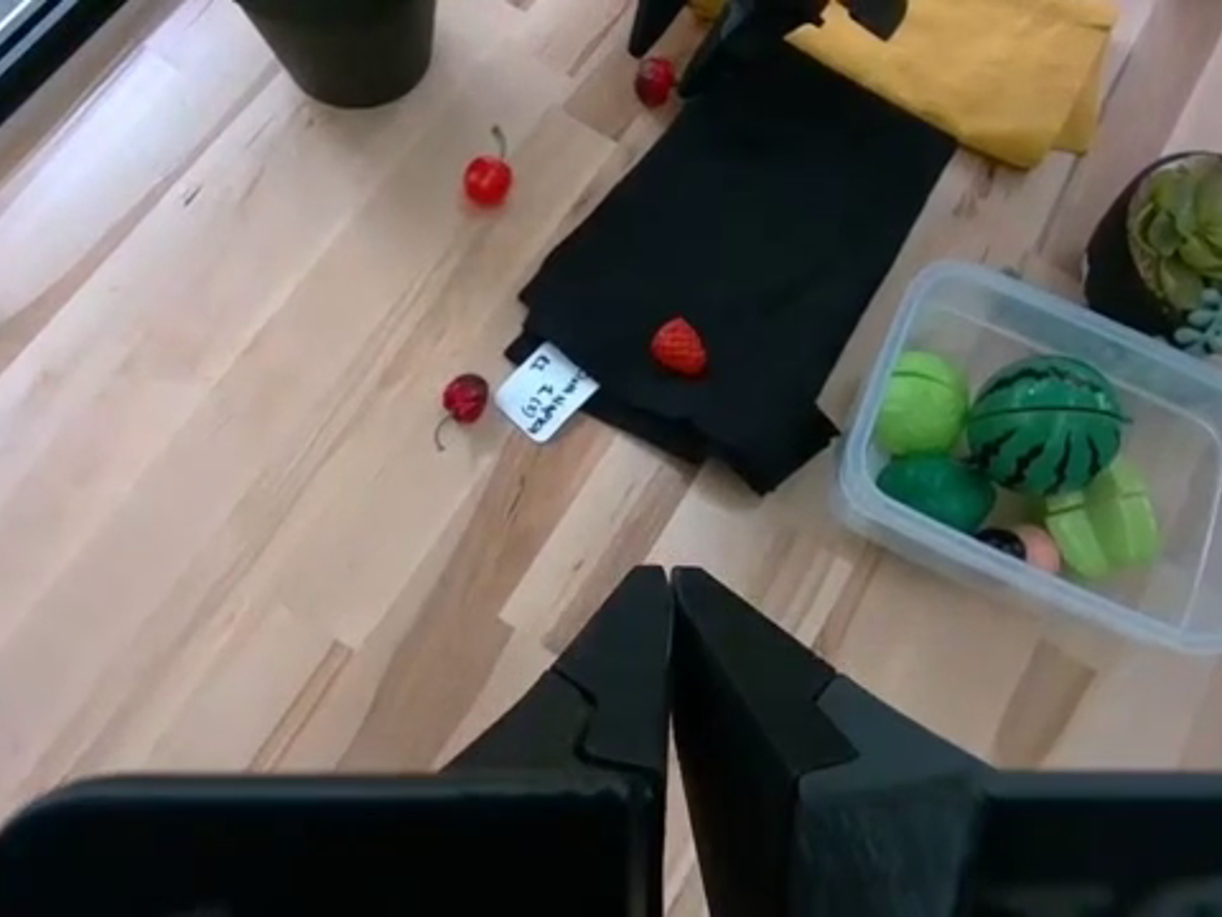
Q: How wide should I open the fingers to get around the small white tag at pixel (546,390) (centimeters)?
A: Maybe 4.1 cm.
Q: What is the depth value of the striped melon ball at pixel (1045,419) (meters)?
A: Depth: 0.342 m.
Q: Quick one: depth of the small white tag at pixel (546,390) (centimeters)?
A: Its depth is about 41.1 cm.
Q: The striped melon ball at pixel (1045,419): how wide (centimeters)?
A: Approximately 6.1 cm.
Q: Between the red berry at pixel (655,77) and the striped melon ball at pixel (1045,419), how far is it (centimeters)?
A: About 27.3 cm.
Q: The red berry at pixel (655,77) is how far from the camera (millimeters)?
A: The red berry at pixel (655,77) sits about 453 mm away.
